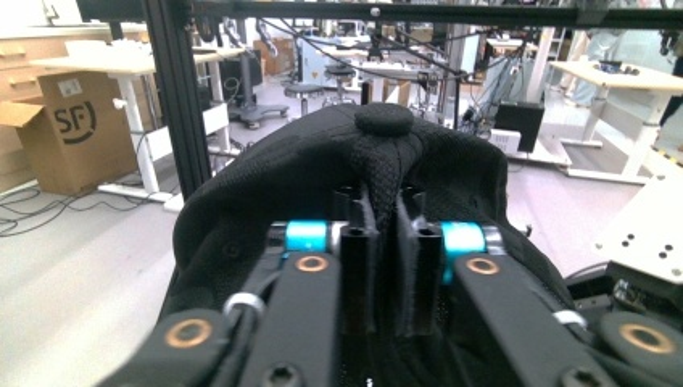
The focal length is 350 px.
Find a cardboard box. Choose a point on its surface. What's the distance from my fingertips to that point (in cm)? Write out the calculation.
Where the fingertips would meet: at (371, 216), depth ≈ 11.4 cm
Cardboard box: at (70, 124), depth ≈ 183.7 cm
Ahead = object depth - fingertip depth = 183.7 - 11.4 = 172.3 cm
Right of the fingertips ≈ -144.9 cm
Down from the fingertips ≈ -37.1 cm
Total distance = √(ahead² + right² + down²) = √(172.3² + (-144.9)² + (-37.1)²) = 228.2 cm
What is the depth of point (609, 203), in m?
2.208
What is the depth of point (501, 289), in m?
0.064
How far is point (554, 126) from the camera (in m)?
3.544
